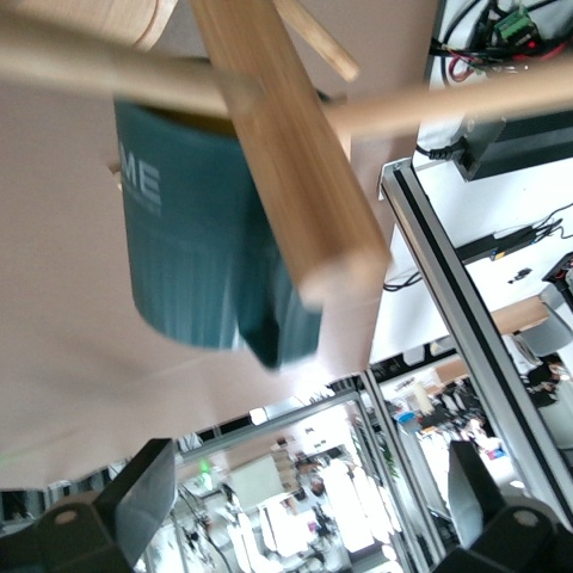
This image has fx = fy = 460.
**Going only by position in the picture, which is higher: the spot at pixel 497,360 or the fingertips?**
The spot at pixel 497,360.

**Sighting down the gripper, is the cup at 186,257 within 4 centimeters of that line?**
No.

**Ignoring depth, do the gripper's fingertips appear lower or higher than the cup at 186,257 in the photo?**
Lower.

